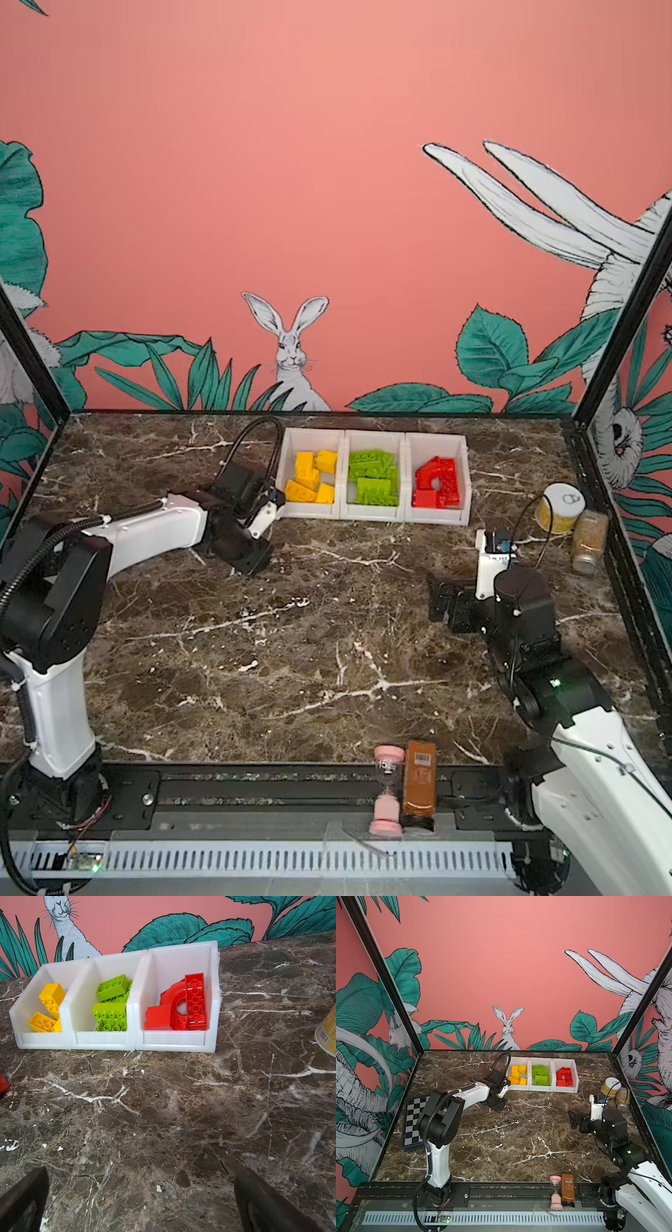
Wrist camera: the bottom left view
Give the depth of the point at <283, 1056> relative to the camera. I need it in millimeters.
302 millimeters
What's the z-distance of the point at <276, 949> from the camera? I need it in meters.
0.441 meters
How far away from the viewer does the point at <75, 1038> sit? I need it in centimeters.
30.7 centimeters
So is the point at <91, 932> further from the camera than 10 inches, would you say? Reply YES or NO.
YES
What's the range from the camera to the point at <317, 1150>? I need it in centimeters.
23.5 centimeters
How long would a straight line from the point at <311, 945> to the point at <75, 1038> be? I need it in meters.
0.495 meters
